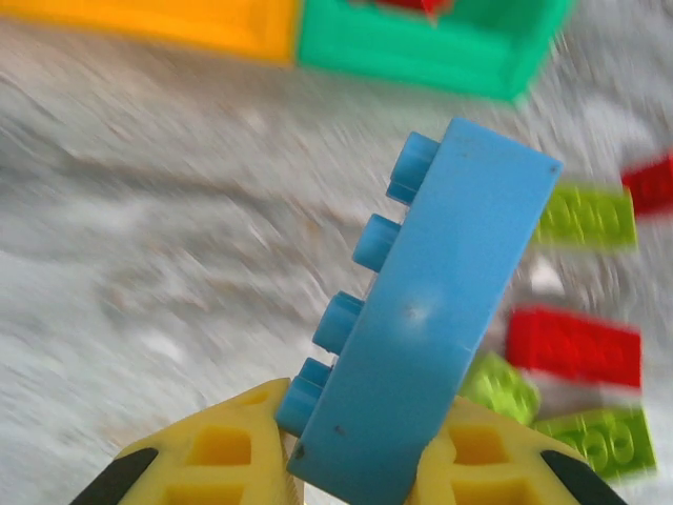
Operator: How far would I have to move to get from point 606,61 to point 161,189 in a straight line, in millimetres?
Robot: I get 294 millimetres.
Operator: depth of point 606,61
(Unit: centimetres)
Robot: Around 27.6 centimetres.
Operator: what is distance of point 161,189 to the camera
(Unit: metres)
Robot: I'd say 0.191 metres.
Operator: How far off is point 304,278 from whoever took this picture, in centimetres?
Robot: About 19.9 centimetres.
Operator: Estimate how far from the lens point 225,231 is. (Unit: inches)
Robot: I'd say 7.7 inches.
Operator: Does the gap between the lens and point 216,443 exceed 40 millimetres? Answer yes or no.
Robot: yes
